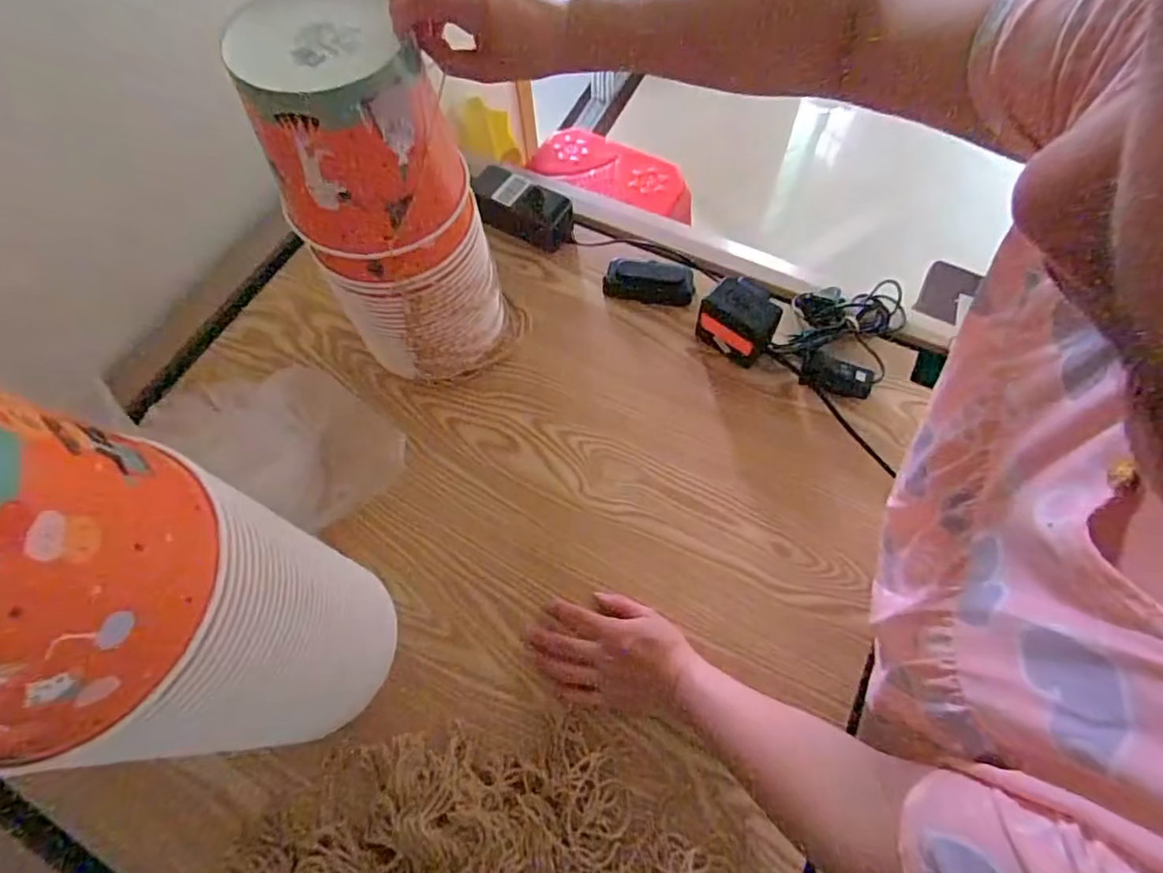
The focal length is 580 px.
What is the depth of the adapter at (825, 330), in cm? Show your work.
Endpoints: (767, 352), (901, 287)
Physical size ≈ 17.1 cm
Size in pixels = √((901 − 767)² + (352 − 287)²) = 149 px
Depth = focal length × physical size ÷ size in pixels = 580 × 17.1 ÷ 149 = 66.6 cm
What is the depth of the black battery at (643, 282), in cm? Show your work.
Endpoints: (603, 277), (695, 286)
Physical size ≈ 11.2 cm
Size in pixels = √((695 − 603)² + (286 − 277)²) = 92 px
Depth = focal length × physical size ÷ size in pixels = 580 × 11.2 ÷ 92 = 70.6 cm
